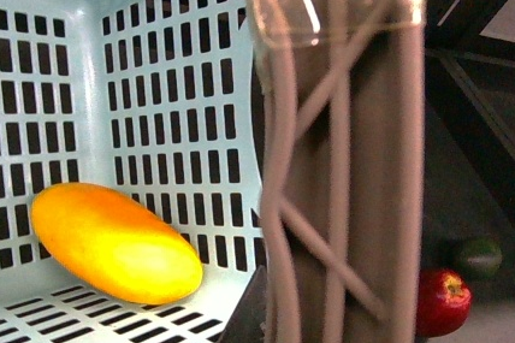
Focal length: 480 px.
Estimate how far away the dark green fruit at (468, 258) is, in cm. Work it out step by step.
Actual span ≈ 7.0 cm
Opposite edges: (451, 260), (502, 256)
Span in pixels = sqrt((502 - 451)^2 + (260 - 256)^2) = 51 px
Depth = focal length * actual span / span in pixels = 480 * 7.0 / 51 = 65.9 cm
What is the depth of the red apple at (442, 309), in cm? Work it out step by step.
Actual span ≈ 7.9 cm
Opposite edges: (441, 335), (446, 269)
Span in pixels = sqrt((446 - 441)^2 + (335 - 269)^2) = 66 px
Depth = focal length * actual span / span in pixels = 480 * 7.9 / 66 = 57.5 cm
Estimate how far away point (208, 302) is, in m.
0.295
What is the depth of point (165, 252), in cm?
29.3
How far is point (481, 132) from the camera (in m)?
0.941
